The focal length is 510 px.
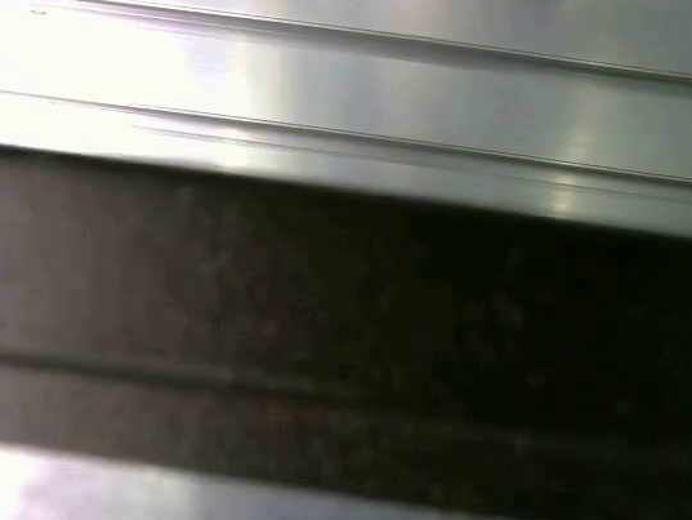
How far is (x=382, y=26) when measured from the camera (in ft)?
0.624

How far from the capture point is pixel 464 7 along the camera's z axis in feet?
0.625

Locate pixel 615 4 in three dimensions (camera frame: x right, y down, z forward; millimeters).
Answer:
(99, -94, 189)

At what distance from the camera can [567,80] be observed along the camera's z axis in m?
0.188

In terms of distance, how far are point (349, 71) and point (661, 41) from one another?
114mm

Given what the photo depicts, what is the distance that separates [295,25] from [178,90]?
0.050 metres

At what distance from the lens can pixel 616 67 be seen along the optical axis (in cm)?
18.6

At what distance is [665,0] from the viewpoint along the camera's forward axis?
18.8cm

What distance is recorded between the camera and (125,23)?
7.66 inches

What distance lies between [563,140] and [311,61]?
0.321 feet

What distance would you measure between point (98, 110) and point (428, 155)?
128 mm

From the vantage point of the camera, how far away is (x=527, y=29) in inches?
7.46

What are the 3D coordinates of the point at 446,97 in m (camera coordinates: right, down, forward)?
(0.037, -0.060, 0.191)

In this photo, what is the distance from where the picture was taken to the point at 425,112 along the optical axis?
192 millimetres

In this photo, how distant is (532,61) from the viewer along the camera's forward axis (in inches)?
7.41

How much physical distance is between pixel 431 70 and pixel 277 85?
57 millimetres

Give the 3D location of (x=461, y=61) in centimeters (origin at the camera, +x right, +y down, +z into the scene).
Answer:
(4.3, -7.3, 19.0)

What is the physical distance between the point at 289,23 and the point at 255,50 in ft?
0.052
